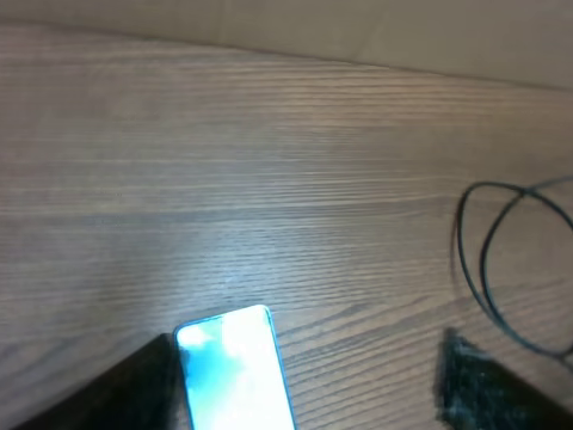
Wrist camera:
The gripper must shift which way to line up with the phone at (236, 395), left or right?
(1) left (2) right
Answer:
(1) left
How much distance separates the camera from the phone at (236, 395)?
(1) 95 centimeters (2) 53 centimeters (3) 30 centimeters
Answer:
(3) 30 centimeters
